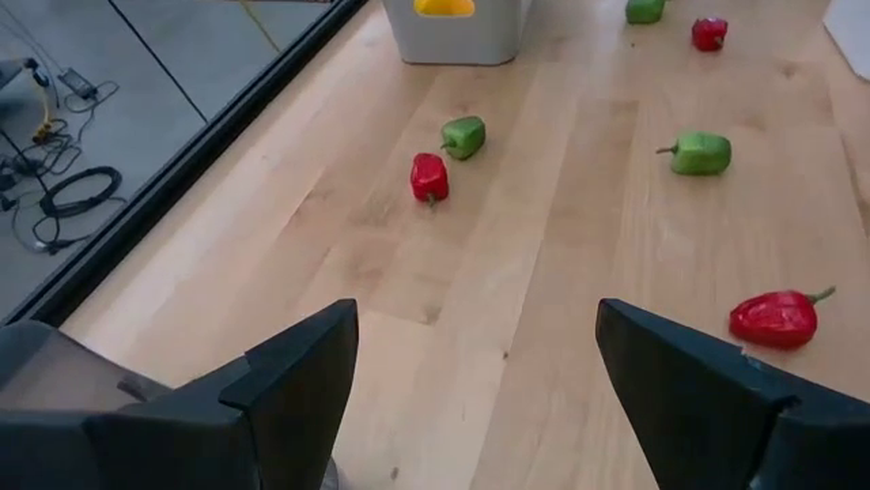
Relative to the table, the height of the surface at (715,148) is 0.022 m.
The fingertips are 0.139 m off the table.
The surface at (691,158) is 0.017 m above the table.
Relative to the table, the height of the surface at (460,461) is 0.000 m.
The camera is 0.237 m above the table.
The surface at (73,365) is 0.061 m above the table.
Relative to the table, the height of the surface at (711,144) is 0.024 m.
